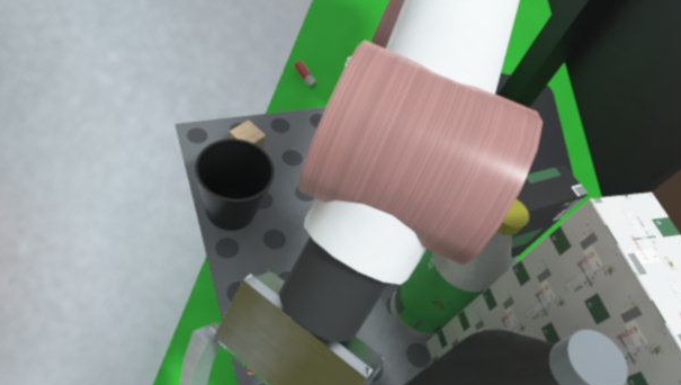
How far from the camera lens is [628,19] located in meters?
0.60

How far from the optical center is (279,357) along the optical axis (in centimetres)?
33.6

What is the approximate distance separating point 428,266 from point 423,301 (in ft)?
0.15

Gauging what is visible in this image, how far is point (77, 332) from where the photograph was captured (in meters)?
1.26

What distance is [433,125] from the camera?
0.27 m

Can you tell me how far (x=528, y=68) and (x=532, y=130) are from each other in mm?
504

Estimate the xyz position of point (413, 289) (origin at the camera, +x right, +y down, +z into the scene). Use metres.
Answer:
(0.075, 0.101, 0.535)

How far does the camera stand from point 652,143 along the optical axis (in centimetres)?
52.0

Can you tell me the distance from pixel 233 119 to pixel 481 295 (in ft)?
1.34

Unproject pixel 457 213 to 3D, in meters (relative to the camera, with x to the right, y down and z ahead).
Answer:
(0.061, 0.011, 0.275)

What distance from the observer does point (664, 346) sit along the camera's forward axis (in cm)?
31.1

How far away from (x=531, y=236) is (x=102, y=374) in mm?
1106

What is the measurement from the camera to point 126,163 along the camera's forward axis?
1592 millimetres

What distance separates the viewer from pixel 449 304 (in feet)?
1.67
